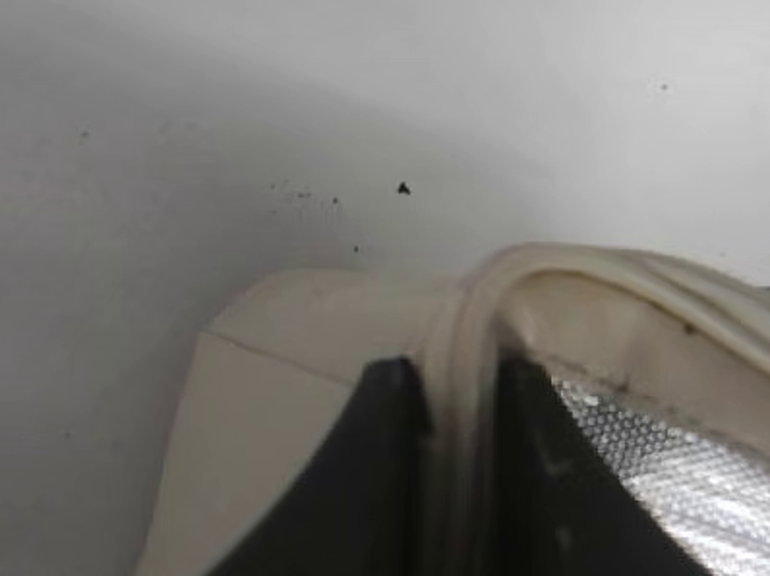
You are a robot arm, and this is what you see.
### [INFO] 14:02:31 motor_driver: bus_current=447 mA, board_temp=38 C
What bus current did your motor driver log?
447 mA

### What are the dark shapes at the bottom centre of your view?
Your gripper's fingers

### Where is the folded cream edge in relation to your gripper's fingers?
The folded cream edge is between the two fingers.

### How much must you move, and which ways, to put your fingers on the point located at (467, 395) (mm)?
right: 1 mm, up: 14 mm, back: 7 mm

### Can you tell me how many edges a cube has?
12 edges

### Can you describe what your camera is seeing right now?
A dark two-fingered gripper is pinching the edge of a cream-coloured item with a shiny silver textured part, over a pale surface with a few dark specks.

